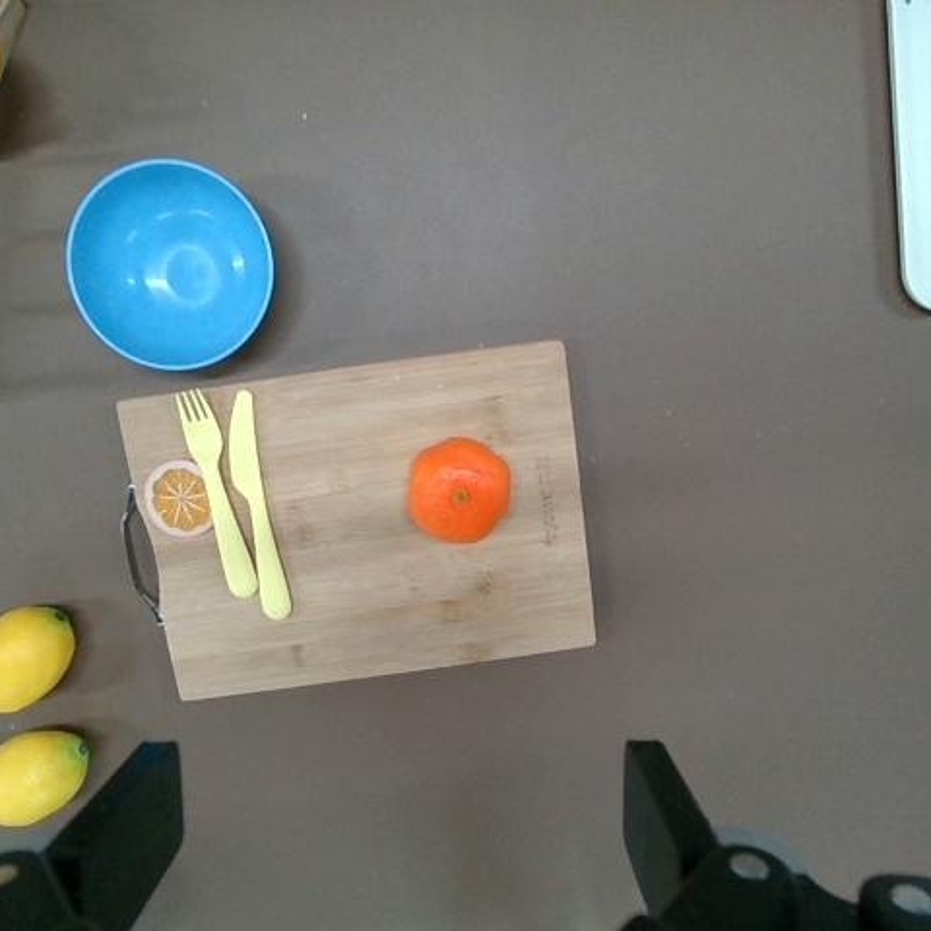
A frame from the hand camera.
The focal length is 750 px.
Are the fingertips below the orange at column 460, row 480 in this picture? Yes
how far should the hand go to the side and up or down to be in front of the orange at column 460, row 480 Right by 0.015 meters, up by 0.028 meters
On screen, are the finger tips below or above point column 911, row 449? Below
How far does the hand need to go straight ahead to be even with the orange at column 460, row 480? 0.343 meters
